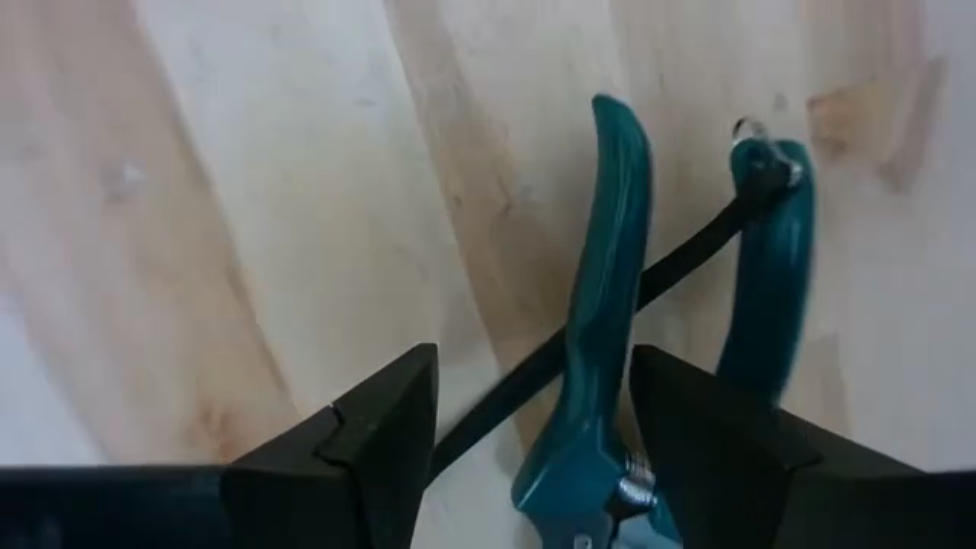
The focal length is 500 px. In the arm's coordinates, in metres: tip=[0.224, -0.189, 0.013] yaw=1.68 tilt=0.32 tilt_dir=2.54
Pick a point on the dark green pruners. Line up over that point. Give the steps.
Dark green pruners: at (606, 305)
Where the gripper would land: (528, 356)
Error right in the image ≈ 0.011 m
Error up in the image ≈ 0.015 m
Image right, in the arm's axes = (cos(yaw), sin(yaw)) = (cos(1.68), sin(1.68)) = (-0.109, 0.994)
Image up, in the arm's axes = (-sin(yaw), cos(yaw)) = (-0.994, -0.109)
Move = error right × image right + error up × image up = 0.011 × (-0.109, 0.994) + 0.015 × (-0.994, -0.109) = (-0.016, 0.009) m
Target = tip + move = (0.224, -0.189) + (-0.016, 0.009) = (0.208, -0.180) m
Distance to move = √((-0.016)² + 0.009²) = 0.018 m
Lined up already (within 0.02 m)? 0.018 < 0.02, so yes
